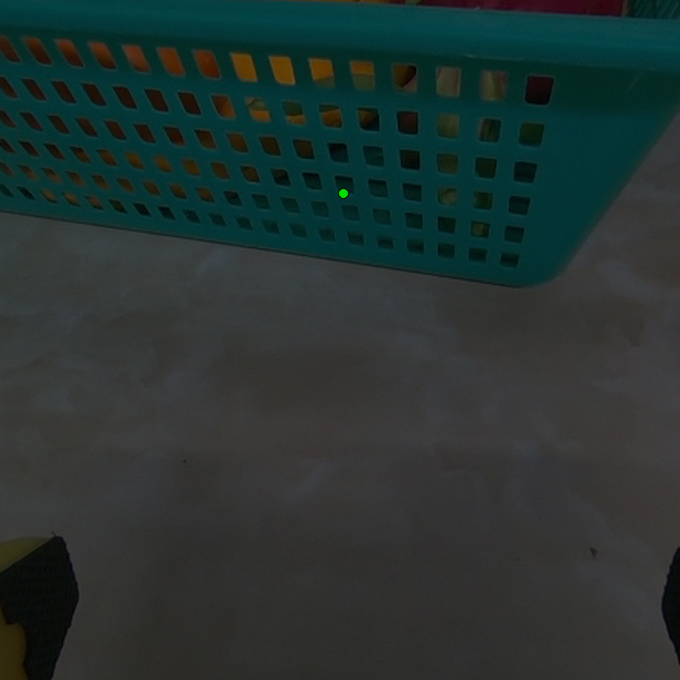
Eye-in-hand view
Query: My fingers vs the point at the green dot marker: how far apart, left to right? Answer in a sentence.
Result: The side offset from the fingertips to the point at the green dot marker works out to 0.8 centimetres to the left.
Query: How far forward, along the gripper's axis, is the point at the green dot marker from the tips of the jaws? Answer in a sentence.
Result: The fingertips would draw even with the point at the green dot marker after a forward move of 12.6 centimetres.
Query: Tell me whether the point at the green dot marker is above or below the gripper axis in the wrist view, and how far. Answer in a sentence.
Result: Looking through the wrist camera, the vertical separation between the gripper's forward line and the point at the green dot marker is 3.3 centimetres up.
